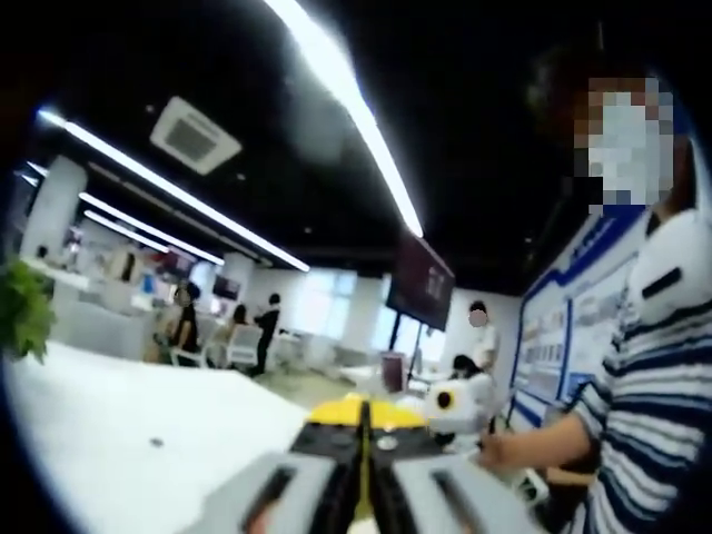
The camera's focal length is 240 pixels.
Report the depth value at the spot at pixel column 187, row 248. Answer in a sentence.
The estimated depth of the spot at pixel column 187, row 248 from the camera is 14.6 feet.
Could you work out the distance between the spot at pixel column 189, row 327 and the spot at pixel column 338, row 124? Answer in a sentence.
The distance of the spot at pixel column 189, row 327 from the spot at pixel column 338, row 124 is about 7.5 feet.
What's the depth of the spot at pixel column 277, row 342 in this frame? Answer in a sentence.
The spot at pixel column 277, row 342 appears at a camera distance of 12.7 feet.
